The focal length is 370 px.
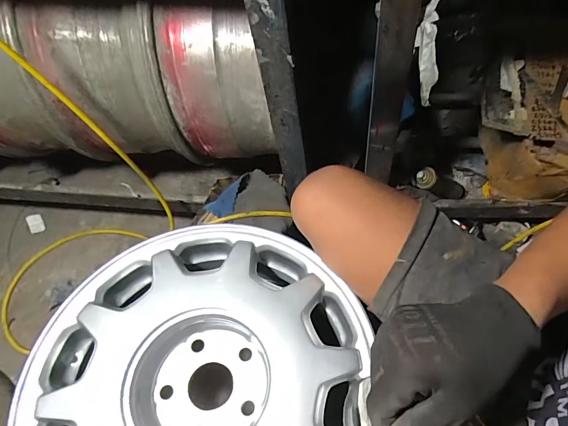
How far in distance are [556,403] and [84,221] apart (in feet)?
3.726

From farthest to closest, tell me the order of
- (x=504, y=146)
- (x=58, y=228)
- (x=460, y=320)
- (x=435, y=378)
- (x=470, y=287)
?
1. (x=58, y=228)
2. (x=504, y=146)
3. (x=470, y=287)
4. (x=460, y=320)
5. (x=435, y=378)

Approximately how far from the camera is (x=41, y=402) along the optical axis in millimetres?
454

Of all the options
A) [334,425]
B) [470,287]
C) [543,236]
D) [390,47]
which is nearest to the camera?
[543,236]

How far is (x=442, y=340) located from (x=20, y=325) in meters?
1.042

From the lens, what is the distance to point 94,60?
668 mm

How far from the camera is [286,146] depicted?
0.635 meters

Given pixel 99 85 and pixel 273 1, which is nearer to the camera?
pixel 273 1

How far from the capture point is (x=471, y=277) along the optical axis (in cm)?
40.3

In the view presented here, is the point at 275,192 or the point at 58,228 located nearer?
the point at 275,192

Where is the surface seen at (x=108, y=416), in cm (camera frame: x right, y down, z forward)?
(-19.8, 23.5, 43.2)

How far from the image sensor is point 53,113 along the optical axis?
28.75 inches

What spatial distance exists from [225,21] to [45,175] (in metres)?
0.887

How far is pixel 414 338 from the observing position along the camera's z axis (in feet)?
0.802

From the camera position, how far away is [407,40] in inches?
18.69

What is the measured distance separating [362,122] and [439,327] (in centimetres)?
66.8

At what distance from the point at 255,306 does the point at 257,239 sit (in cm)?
10.2

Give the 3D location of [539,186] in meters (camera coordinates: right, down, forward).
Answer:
(0.551, -0.057, 0.739)

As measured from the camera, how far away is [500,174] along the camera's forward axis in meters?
0.803

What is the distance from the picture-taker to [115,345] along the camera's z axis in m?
0.483

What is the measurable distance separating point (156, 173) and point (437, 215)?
2.934 ft

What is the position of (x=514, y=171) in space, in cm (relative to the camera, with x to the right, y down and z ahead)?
(51.3, -9.2, 77.1)

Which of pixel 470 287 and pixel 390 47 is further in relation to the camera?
pixel 390 47
